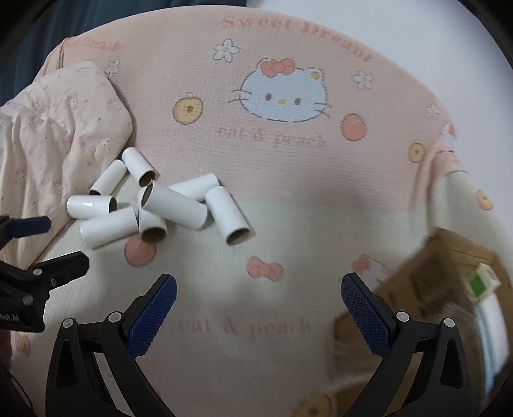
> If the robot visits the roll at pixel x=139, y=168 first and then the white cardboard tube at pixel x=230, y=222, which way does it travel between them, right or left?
Right.
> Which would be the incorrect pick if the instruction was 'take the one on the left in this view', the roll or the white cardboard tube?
The white cardboard tube.
